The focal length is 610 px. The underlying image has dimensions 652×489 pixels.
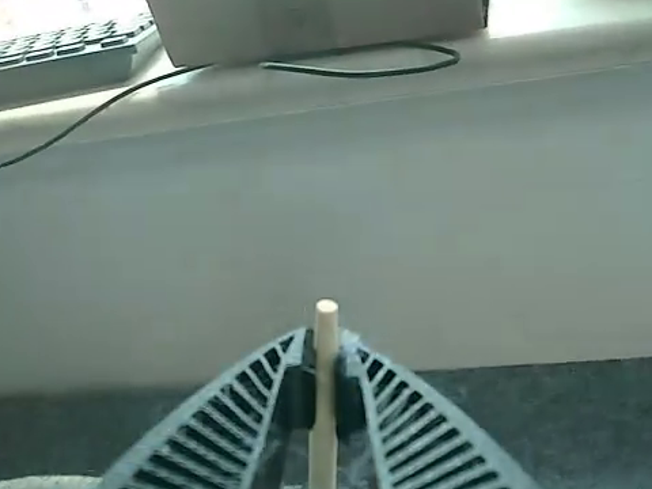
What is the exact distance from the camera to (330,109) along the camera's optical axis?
0.369 meters

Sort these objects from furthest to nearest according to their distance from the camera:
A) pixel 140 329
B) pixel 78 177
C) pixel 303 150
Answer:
pixel 140 329
pixel 78 177
pixel 303 150

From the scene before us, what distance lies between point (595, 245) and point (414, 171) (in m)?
0.131

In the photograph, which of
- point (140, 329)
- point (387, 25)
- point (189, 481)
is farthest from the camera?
point (140, 329)

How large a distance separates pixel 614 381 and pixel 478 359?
0.325ft

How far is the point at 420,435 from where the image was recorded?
97 millimetres

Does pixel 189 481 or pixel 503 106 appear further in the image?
pixel 503 106

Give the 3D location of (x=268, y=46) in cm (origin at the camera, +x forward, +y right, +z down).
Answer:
(33.4, -3.1, -10.7)

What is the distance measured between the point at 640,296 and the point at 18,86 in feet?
1.422

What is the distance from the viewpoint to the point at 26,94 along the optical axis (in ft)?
1.307

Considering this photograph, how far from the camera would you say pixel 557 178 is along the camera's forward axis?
37.3cm

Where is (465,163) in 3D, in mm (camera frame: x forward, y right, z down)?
(377, 87, -51)

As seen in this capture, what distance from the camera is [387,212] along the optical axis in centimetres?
41.0

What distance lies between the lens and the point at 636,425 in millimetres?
408

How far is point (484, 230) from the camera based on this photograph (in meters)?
0.405

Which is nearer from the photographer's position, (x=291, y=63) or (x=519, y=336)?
(x=291, y=63)

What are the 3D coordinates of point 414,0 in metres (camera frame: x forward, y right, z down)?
(0.298, 0.044, -0.120)

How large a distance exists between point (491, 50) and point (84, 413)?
457 mm

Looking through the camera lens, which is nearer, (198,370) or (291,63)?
(291,63)

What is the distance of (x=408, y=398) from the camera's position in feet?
0.347

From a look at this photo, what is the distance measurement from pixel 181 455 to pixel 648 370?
1.438 ft

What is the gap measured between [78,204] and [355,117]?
21.7cm

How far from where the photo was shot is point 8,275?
50.8 cm
